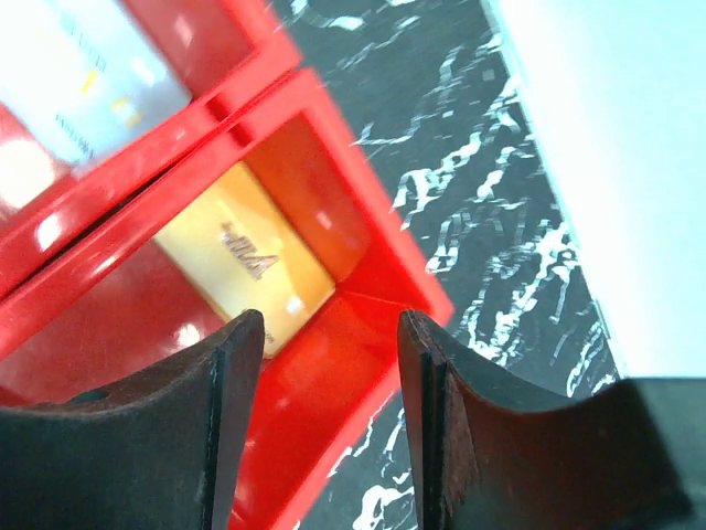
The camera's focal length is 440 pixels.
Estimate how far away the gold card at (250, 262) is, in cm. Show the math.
True size ≈ 5.5 cm
Edge pixels: (208, 299), (291, 227)
Size in the image = √((291 - 208)² + (299 - 227)²) = 110 px
Distance = focal length · true size / size in the image = 440 · 5.5 / 110 = 22.0 cm
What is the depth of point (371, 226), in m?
0.17
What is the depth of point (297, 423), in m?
0.18
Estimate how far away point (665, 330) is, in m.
0.43
